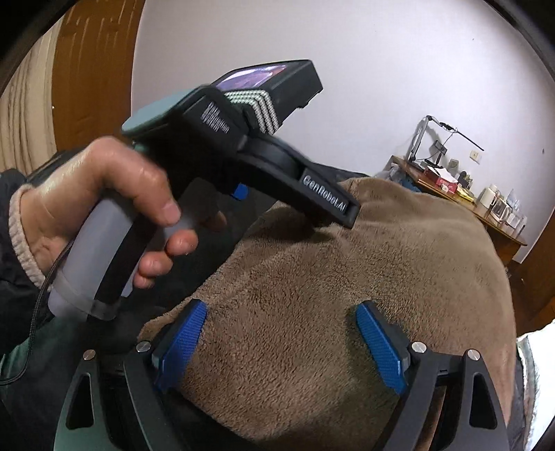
**Question:** Which of these is closer to the viewer: the spot at 146,91 or the spot at 400,345?
**Answer:** spot at 400,345

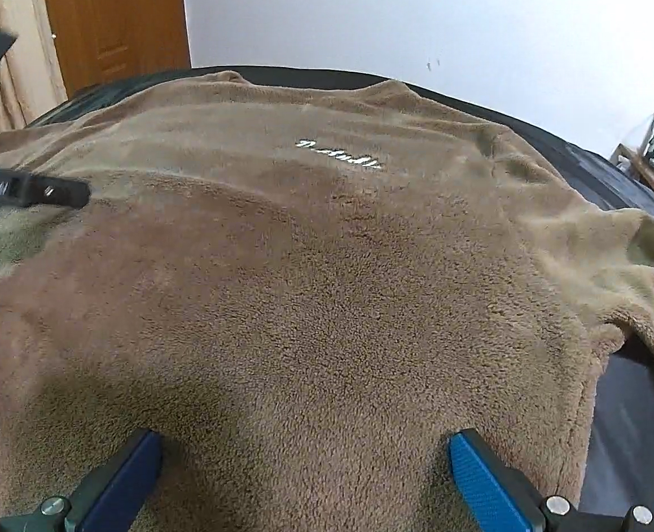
**Question:** Which of these is closer to the viewer: the spot at 439,74 or the spot at 154,331?
**Answer:** spot at 154,331

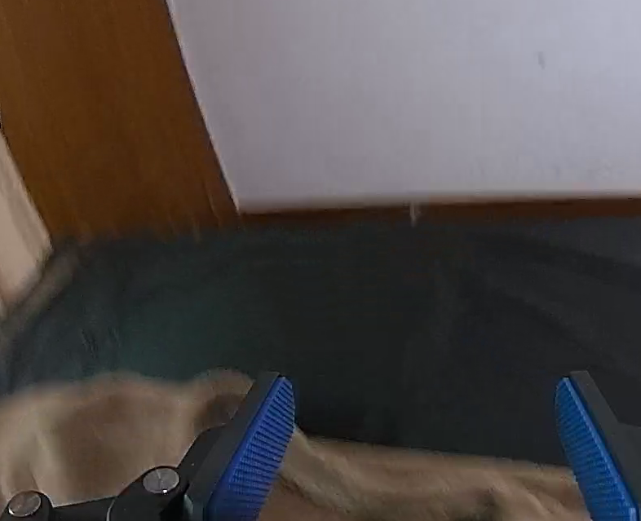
**Question:** Which of these is closer to the viewer: the spot at 482,122 or the spot at 26,119?
**Answer:** spot at 26,119

